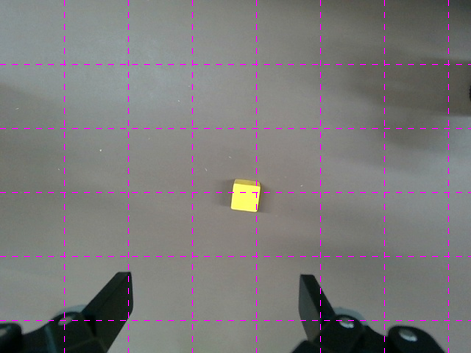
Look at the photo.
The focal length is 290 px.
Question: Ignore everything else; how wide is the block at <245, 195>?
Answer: 5.4 centimetres

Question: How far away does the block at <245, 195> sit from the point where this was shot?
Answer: 52.6 centimetres

